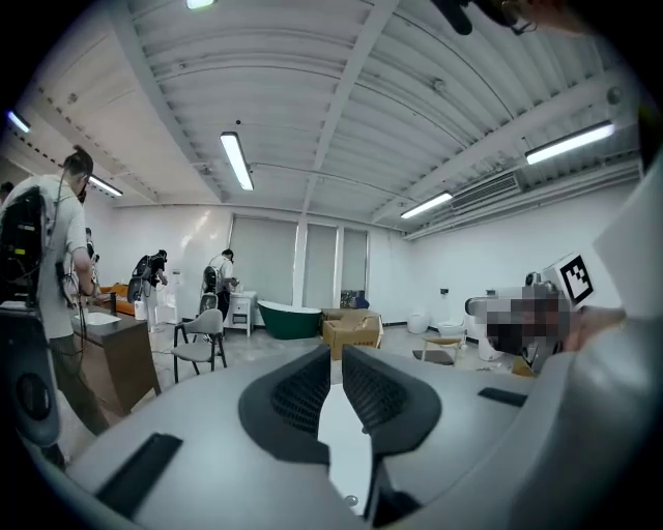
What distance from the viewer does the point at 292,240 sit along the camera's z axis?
3.614 meters

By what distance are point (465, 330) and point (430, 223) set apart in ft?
8.348

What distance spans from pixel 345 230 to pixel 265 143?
8.856 ft

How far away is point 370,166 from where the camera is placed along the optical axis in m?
2.102

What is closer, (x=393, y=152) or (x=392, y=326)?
(x=393, y=152)

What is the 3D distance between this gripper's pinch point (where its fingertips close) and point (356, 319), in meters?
2.478

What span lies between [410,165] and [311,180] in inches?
61.03

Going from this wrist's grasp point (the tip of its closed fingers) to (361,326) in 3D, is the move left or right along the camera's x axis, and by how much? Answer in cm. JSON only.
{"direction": "right", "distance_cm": 40.4}

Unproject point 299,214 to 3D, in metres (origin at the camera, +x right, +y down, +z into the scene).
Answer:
(-0.810, -1.268, 3.635)

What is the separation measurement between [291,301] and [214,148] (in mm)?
3221

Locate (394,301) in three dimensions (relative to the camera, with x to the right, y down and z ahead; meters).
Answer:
(1.637, 0.936, 4.039)

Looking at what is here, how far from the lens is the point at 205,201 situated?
282.9cm

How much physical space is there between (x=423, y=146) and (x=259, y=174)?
2569 mm

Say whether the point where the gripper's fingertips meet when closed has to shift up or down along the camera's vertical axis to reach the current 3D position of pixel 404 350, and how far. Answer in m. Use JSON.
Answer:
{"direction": "down", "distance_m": 1.388}

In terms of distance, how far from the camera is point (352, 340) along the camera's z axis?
2191 millimetres

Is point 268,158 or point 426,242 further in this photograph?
point 426,242

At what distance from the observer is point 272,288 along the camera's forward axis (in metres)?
3.398

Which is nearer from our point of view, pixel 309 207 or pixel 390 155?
pixel 390 155

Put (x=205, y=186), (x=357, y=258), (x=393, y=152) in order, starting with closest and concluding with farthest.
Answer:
(x=393, y=152), (x=205, y=186), (x=357, y=258)

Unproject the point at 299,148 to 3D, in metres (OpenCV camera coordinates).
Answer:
(-0.459, -1.625, 1.823)

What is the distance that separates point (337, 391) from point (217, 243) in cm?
367.9

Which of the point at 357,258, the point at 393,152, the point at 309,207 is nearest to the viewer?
the point at 393,152

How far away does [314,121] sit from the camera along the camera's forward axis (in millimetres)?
1392

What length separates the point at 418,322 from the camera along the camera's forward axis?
10.663ft

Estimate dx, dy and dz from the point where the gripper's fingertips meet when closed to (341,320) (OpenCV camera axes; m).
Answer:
(0.131, 0.898, 2.606)

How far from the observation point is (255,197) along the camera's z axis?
3.126m

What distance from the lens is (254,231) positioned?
338.4cm
